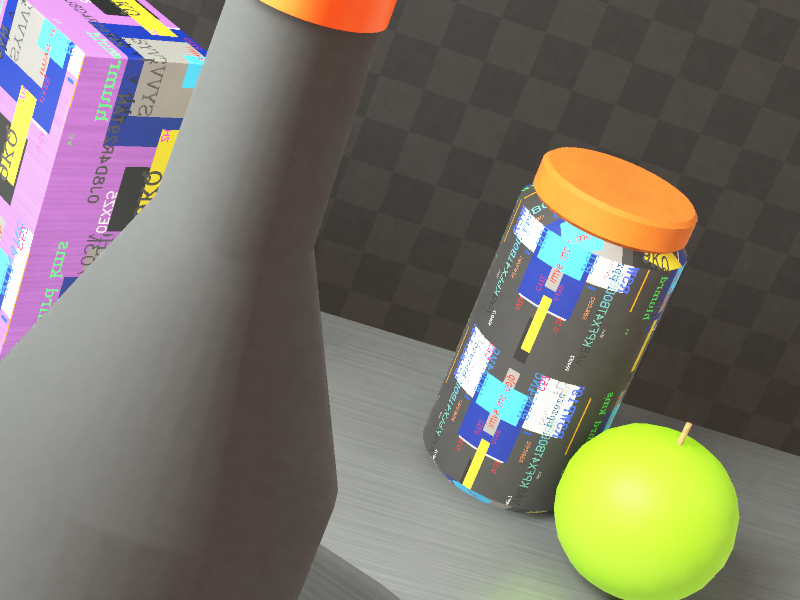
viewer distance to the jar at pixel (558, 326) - 70.1 cm
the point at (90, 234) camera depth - 66.1 cm
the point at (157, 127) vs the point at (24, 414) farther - The point at (157, 127)
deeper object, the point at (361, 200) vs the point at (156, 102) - The point at (361, 200)
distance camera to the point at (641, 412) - 88.2 cm
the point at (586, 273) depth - 69.0 cm
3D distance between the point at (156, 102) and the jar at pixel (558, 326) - 19.0 cm
